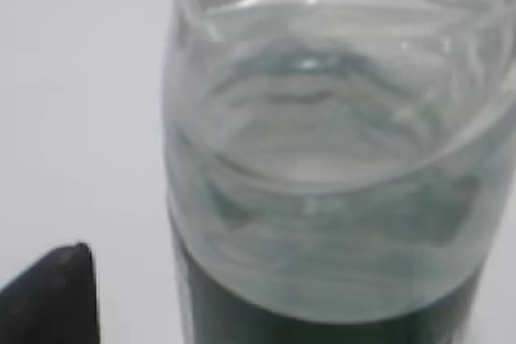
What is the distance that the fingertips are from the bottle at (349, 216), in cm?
Around 1.9 cm to the bottle at (349, 216).
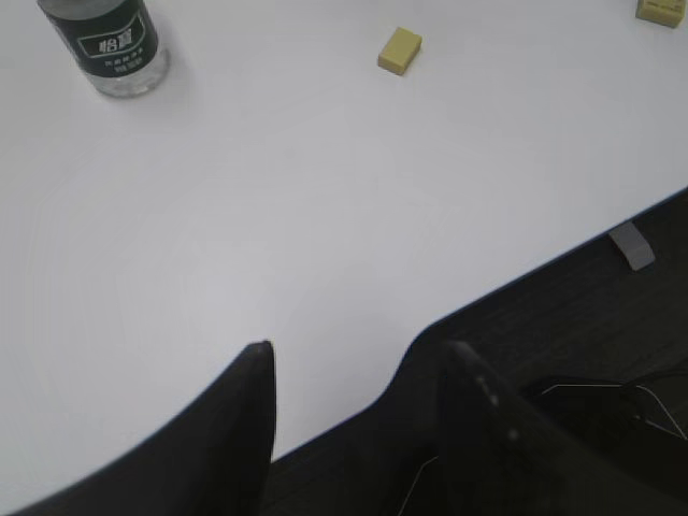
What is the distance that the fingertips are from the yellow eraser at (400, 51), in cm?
Around 31.8 cm to the yellow eraser at (400, 51).
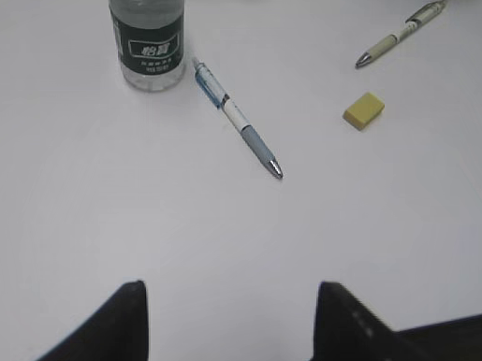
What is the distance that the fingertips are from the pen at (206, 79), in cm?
Around 33.6 cm to the pen at (206, 79).
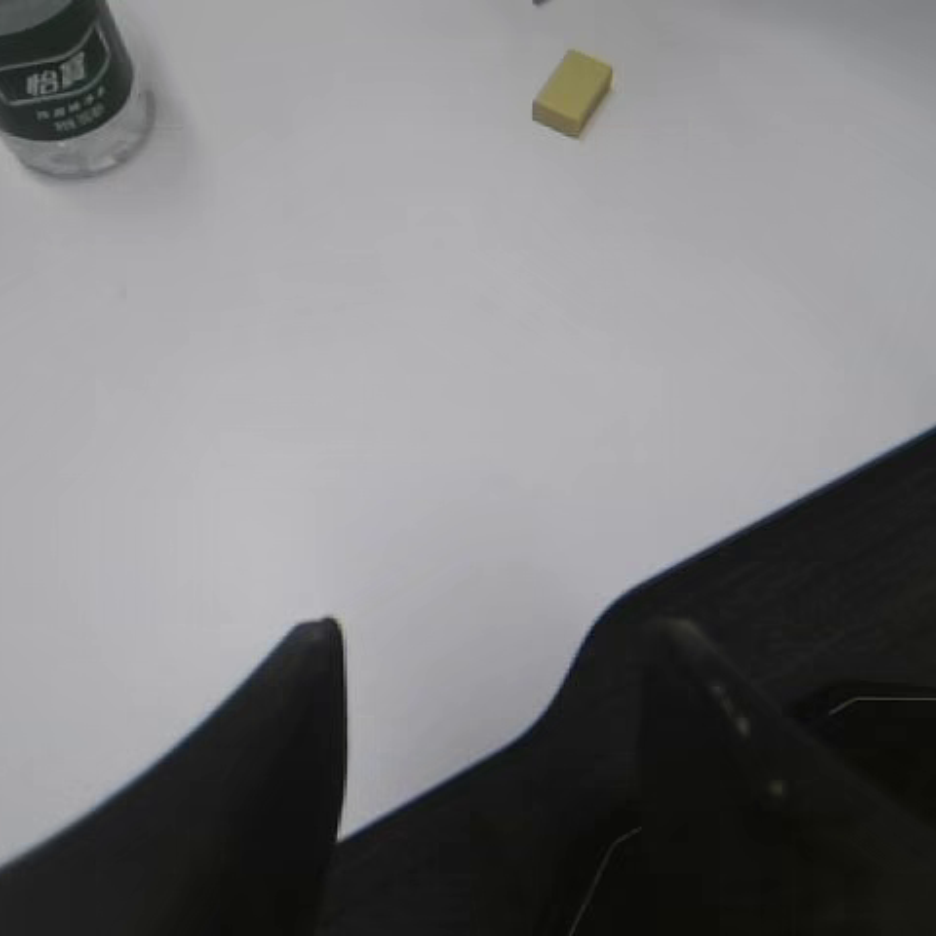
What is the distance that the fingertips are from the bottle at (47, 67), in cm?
Around 29.3 cm to the bottle at (47, 67).
